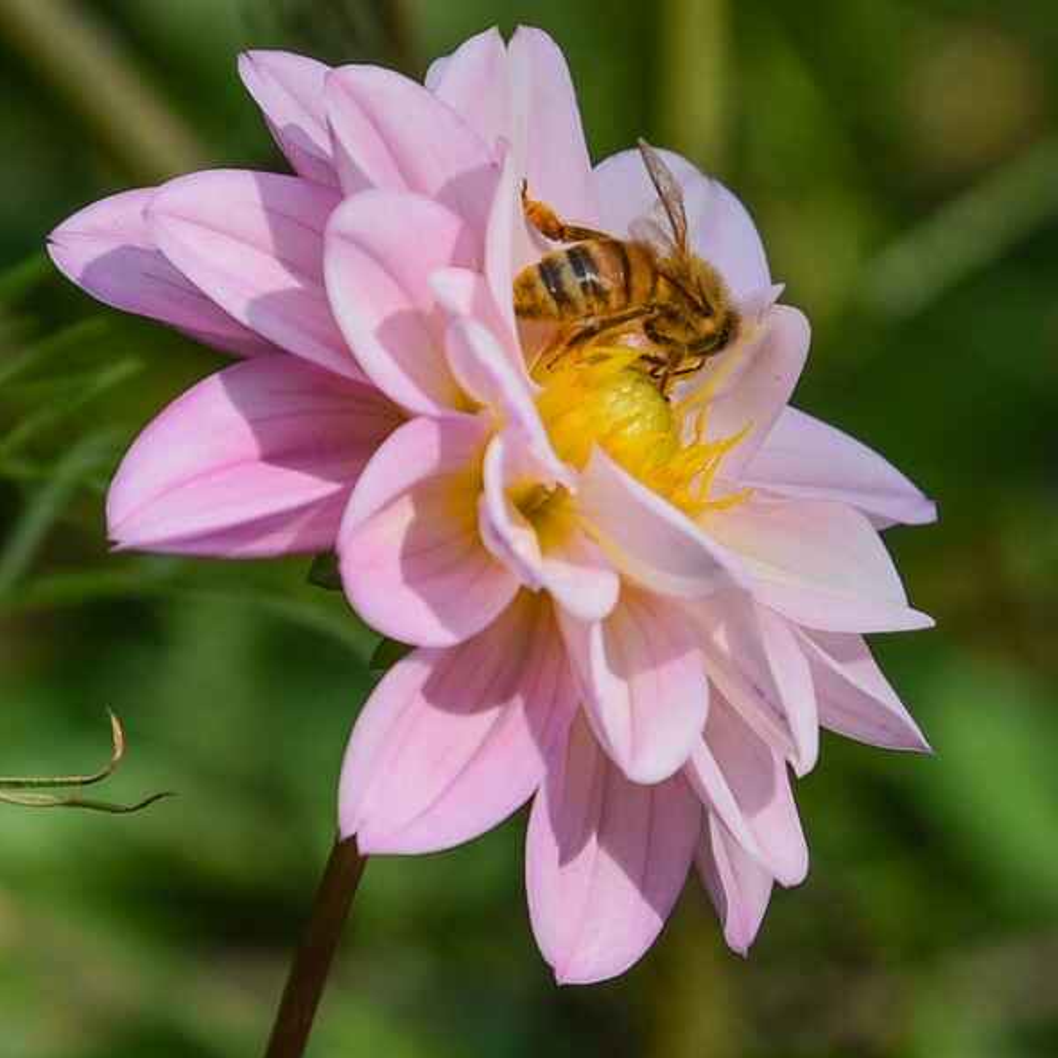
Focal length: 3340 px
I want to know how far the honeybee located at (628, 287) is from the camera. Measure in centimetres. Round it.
19

